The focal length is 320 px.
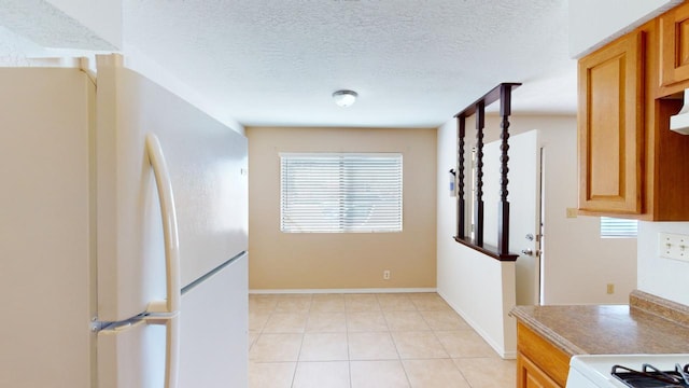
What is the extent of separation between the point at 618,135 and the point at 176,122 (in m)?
1.76

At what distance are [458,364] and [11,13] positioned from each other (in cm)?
333

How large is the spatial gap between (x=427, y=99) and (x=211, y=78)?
1.98 meters

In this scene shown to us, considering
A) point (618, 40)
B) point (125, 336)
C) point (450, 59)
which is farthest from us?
point (450, 59)

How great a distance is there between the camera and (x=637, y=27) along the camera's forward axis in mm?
1316

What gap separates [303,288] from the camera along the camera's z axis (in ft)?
14.5

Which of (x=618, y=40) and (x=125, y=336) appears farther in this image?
(x=618, y=40)

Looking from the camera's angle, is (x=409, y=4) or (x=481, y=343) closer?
(x=409, y=4)

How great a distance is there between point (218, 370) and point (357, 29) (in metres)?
1.78

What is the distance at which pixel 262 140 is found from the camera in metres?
4.41

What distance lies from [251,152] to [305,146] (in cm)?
75

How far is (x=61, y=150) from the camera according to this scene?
0.69m

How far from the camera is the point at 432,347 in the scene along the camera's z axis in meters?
2.89

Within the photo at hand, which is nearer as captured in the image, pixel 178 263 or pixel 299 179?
pixel 178 263

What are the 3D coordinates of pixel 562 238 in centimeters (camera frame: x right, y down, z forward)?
(240, 49, 347)

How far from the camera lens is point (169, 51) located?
2051 millimetres

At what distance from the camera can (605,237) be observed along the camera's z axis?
348 cm

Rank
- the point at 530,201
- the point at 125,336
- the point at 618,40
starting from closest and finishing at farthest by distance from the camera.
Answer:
the point at 125,336 < the point at 618,40 < the point at 530,201

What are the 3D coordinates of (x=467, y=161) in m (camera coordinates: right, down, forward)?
(1.53, -0.41, 3.94)

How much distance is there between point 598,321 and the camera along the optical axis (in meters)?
1.40

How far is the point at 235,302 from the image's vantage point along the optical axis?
137 centimetres

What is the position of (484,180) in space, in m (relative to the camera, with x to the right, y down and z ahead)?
(1.54, -0.15, 3.47)

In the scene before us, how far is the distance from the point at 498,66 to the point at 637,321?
1.76 m
